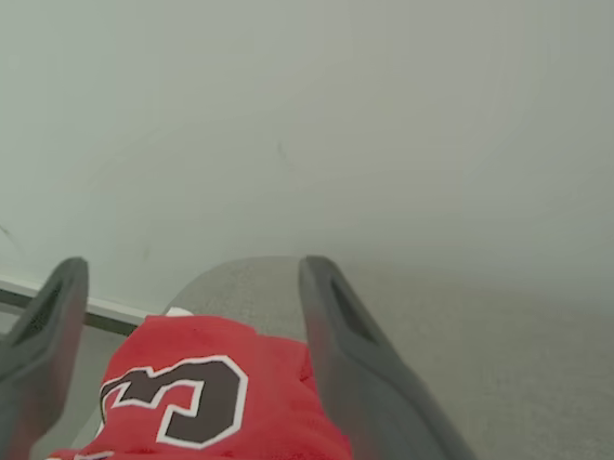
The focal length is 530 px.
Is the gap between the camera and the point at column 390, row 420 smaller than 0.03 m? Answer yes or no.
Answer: no
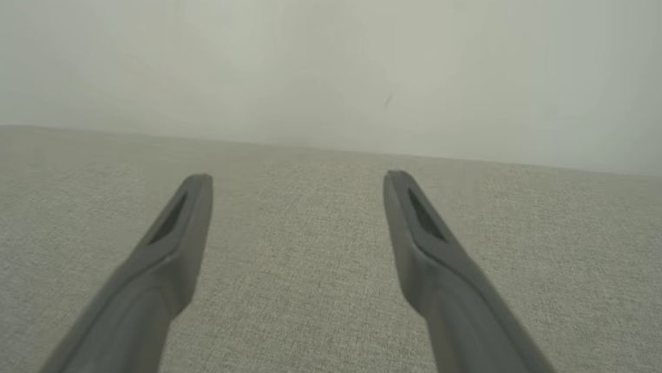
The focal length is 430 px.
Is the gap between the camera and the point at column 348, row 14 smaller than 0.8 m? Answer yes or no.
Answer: yes
